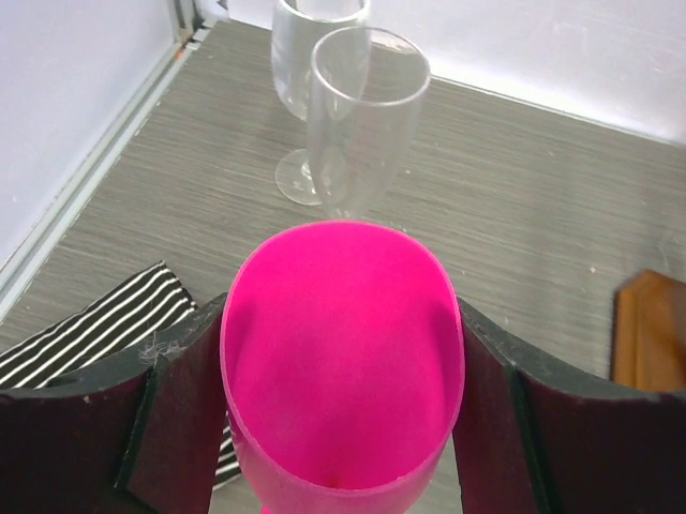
the surface at (306, 177) camera depth = 41.0 cm
nearer to lens (the surface at (530, 205) / the surface at (169, 225)) = the surface at (169, 225)
distance from camera to the surface at (580, 259) = 40.4 cm
Euclidean the surface at (169, 225)–the surface at (408, 208) = 22.1 cm
